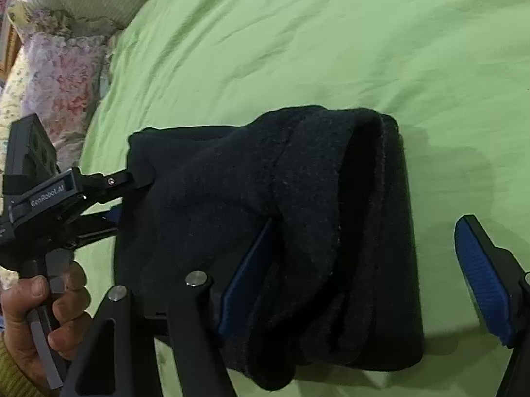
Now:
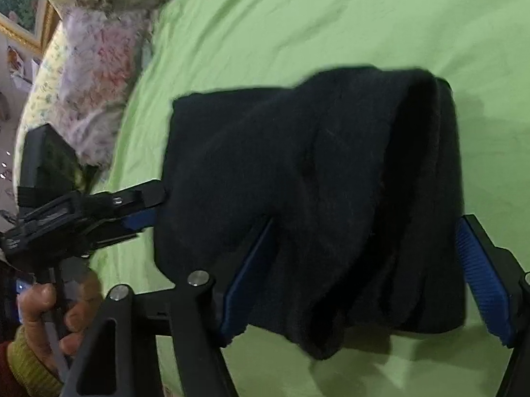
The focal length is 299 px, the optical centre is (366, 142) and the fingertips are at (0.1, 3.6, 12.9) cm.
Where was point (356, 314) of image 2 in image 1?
[306, 348]
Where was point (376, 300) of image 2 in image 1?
[326, 337]
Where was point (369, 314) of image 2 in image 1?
[318, 351]
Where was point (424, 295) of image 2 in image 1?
[375, 334]
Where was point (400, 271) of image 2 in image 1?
[351, 309]
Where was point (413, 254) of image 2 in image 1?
[363, 293]
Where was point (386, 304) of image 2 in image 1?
[336, 342]
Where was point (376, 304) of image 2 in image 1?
[326, 341]
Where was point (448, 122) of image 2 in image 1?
[393, 160]
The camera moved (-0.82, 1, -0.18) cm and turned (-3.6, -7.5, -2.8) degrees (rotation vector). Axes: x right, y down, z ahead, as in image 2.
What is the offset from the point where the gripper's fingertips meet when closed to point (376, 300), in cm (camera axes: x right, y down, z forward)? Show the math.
Same point in image 1: (326, 337)
Lens distortion: too large to triangulate
Depth: about 11.7 cm
Right of the camera: about 0.4 cm
Down from the camera: about 6.9 cm
From the fingertips = (right, down, depth) - fingertips = (0.4, 6.9, 11.7) - (0.1, 3.6, 12.9) = (0.3, 3.3, -1.2) cm
Would closing now pinch that exact spot? no
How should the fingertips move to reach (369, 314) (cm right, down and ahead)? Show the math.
Same point in image 1: (318, 351)
Lens distortion: too large to triangulate
Depth: about 11.8 cm
Right of the camera: about 0.1 cm
Down from the camera: about 7.7 cm
From the fingertips = (right, down, depth) - fingertips = (0.1, 7.7, 11.8) - (0.1, 3.6, 12.9) = (0.0, 4.1, -1.1) cm
Would closing now pinch that exact spot? no
